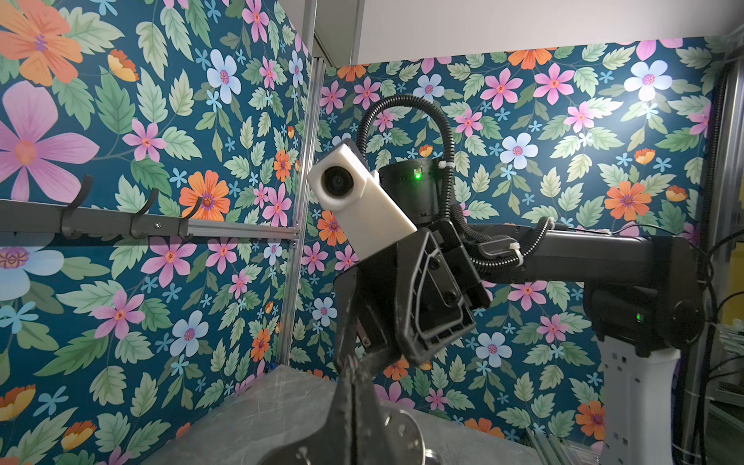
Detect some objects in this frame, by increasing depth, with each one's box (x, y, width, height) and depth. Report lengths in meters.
- black metal hook: [60, 175, 34, 64], 0.315 m
- black metal hook: [130, 188, 29, 51], 0.386 m

